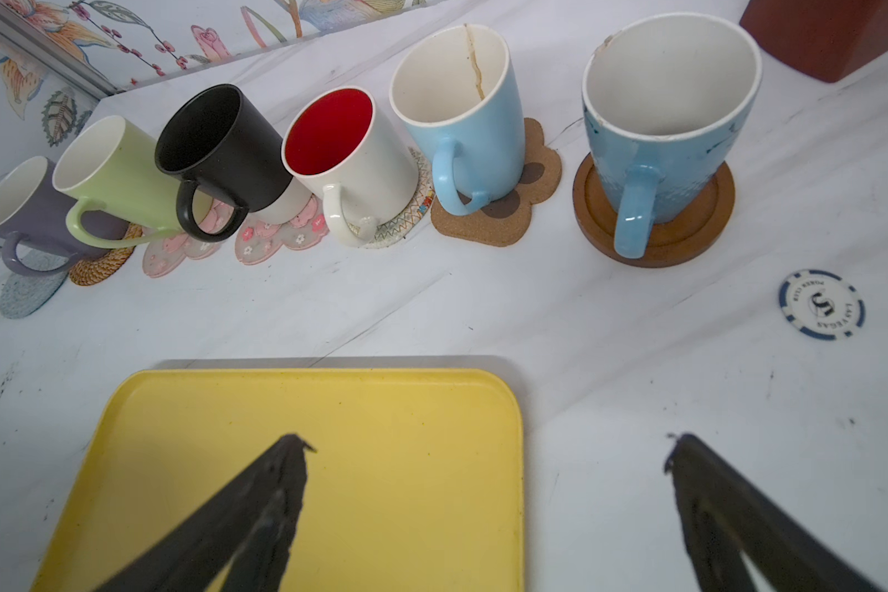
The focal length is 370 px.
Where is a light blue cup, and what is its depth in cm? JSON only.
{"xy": [668, 160], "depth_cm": 18.1}
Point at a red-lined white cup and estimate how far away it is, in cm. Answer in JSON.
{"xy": [362, 165], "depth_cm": 27.8}
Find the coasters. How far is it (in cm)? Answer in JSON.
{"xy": [684, 235], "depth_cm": 25.3}
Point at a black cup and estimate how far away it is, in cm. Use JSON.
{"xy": [225, 149], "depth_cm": 29.8}
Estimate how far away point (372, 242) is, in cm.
33.5
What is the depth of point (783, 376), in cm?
21.3
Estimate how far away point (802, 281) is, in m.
0.229
